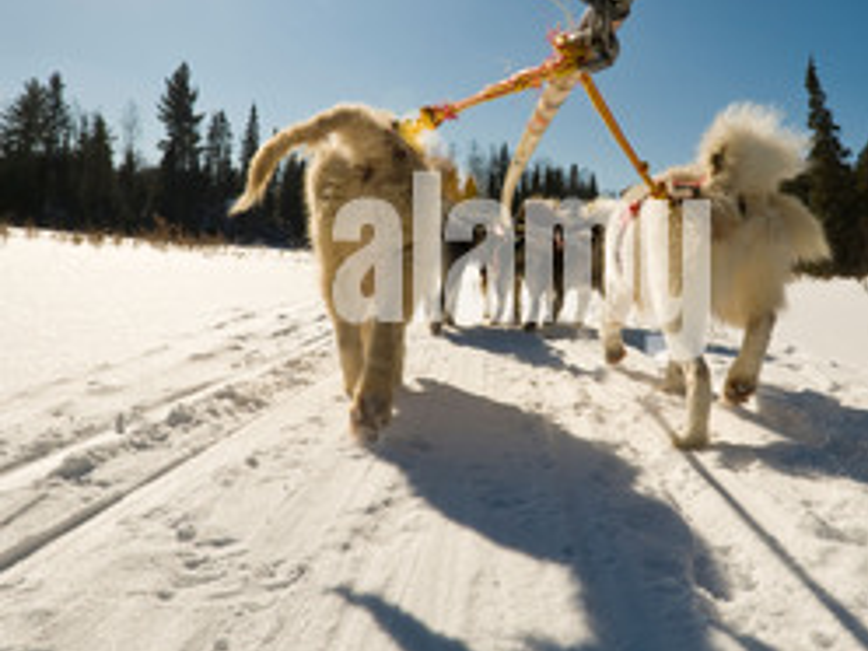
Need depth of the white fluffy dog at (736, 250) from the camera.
approximately 1.51 meters
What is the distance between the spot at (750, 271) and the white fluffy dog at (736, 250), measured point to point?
approximately 0.05 meters
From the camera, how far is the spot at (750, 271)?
approximately 1.51 meters
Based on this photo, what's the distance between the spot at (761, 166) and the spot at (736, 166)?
approximately 0.05 meters
